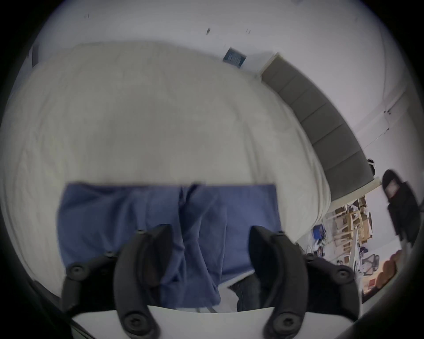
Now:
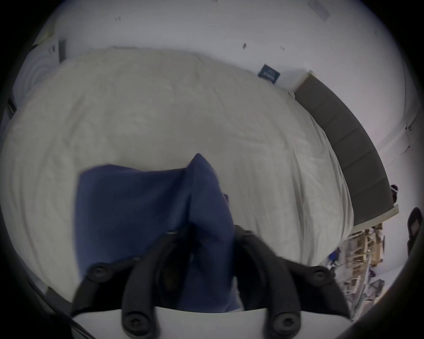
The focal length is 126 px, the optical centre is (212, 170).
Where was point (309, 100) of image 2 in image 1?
[276, 81]
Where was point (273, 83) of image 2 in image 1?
[239, 66]
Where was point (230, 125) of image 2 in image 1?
[173, 103]
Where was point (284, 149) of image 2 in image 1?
[235, 122]
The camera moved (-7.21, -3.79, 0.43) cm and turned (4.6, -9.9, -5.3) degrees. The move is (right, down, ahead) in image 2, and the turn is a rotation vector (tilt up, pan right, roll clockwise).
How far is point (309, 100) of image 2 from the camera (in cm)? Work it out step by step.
Match in image 1: (276, 81)
Lens distortion: too large to triangulate
Depth by eye ≈ 67.2 cm
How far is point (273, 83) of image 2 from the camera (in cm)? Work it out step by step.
Match in image 1: (239, 66)
Lens distortion: too large to triangulate
Depth by eye ≈ 84.5 cm
